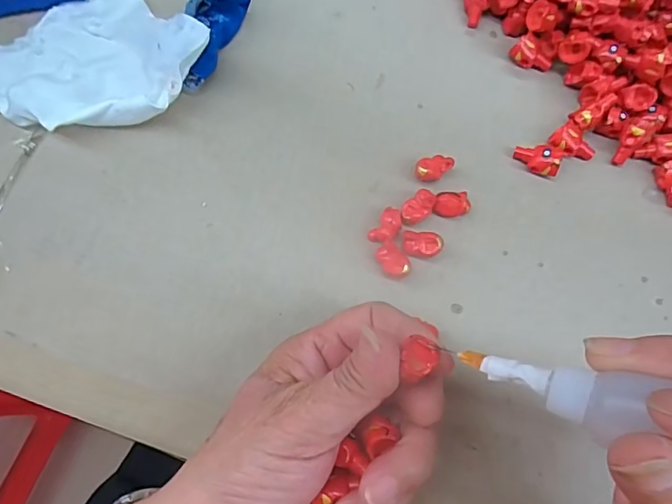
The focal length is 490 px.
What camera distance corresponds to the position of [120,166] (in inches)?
10.91

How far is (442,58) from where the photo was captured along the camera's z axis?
310 millimetres

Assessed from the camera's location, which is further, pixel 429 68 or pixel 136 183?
pixel 429 68

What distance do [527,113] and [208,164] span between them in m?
0.194

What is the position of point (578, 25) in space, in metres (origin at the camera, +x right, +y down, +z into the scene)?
(0.145, -0.136, 0.294)

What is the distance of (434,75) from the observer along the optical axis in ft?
1.001

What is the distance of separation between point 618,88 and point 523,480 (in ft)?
0.738

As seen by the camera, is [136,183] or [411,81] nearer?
[136,183]

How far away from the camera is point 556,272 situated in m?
0.268

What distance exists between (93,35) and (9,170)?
0.317 feet

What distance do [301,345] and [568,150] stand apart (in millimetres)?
193

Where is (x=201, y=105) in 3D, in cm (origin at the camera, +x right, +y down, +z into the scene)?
(-7.9, -8.7, 29.0)

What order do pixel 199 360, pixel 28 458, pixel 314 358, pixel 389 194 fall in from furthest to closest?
pixel 28 458, pixel 389 194, pixel 199 360, pixel 314 358

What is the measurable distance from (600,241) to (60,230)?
297 mm

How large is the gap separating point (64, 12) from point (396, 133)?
21.9cm

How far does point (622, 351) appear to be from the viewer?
14.6 centimetres

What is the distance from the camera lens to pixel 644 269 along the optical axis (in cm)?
26.8

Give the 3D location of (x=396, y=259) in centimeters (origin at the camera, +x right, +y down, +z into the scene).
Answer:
(3.2, 0.4, 25.9)

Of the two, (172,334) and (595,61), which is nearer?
(172,334)

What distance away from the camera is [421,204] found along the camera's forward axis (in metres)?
0.268

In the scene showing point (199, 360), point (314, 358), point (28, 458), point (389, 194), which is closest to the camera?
point (314, 358)

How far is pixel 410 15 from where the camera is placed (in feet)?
1.037

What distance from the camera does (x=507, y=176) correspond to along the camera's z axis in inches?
11.20
